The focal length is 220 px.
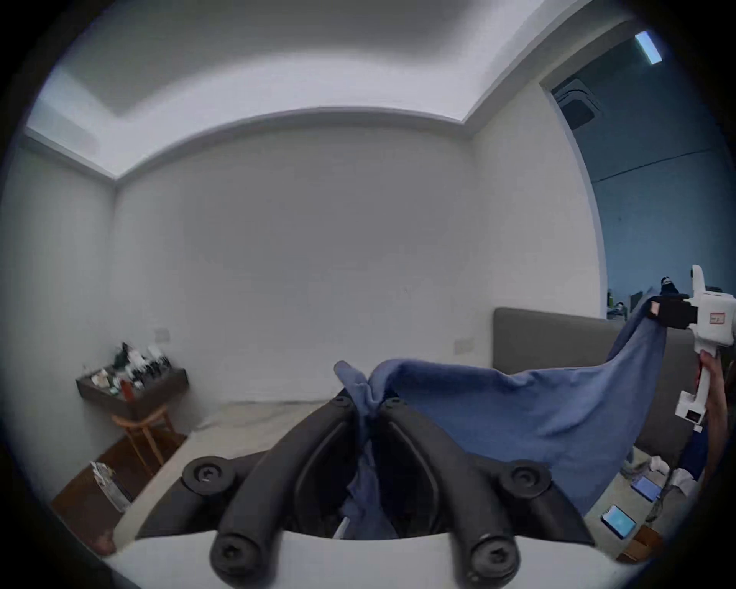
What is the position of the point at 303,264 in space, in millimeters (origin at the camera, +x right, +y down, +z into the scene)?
(-386, -187, 1253)

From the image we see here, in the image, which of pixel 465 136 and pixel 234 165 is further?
pixel 465 136

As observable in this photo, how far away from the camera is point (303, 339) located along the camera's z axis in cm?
126.6

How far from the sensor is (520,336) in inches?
44.45

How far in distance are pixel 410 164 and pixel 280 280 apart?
1165 millimetres

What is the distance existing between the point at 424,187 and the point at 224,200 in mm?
1355

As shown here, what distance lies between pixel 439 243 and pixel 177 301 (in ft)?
6.075

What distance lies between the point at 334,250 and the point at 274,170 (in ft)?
2.290

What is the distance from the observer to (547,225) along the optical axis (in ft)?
2.967

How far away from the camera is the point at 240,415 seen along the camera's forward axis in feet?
3.446

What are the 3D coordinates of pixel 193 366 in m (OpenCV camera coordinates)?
(-1.233, 0.504, 1.161)

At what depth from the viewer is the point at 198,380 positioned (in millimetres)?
1168

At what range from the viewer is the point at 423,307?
4.474 ft

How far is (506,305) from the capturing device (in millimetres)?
1339

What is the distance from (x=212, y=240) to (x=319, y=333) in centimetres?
93.8

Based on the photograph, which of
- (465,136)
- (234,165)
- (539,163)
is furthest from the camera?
(465,136)

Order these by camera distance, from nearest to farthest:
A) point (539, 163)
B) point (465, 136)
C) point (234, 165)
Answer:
point (539, 163)
point (234, 165)
point (465, 136)

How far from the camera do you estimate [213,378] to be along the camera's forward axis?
118.6 centimetres

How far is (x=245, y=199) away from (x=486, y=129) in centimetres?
180.3

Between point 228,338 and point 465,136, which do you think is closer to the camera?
point 228,338

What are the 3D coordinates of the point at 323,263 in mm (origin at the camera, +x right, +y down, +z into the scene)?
(-265, -191, 1271)

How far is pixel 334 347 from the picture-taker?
1293 mm
